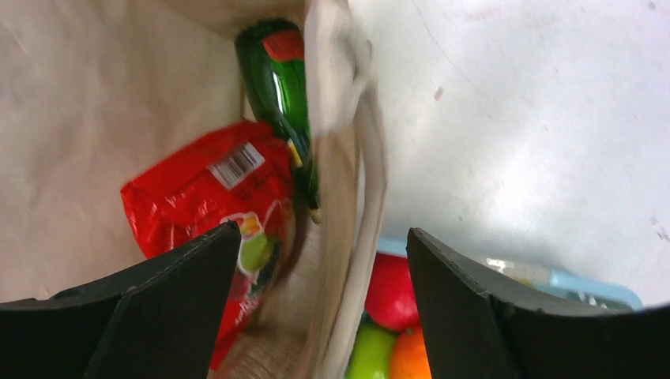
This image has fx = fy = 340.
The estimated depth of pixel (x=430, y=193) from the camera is 0.342 metres.
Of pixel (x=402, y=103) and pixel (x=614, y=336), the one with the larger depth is pixel (x=402, y=103).
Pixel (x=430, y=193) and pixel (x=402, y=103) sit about 0.094 metres from each other.
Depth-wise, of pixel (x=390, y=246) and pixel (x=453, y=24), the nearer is pixel (x=390, y=246).
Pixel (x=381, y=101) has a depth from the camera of 0.340 metres.
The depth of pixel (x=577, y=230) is 0.322 metres.
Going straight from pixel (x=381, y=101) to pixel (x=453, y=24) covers 0.096 metres.
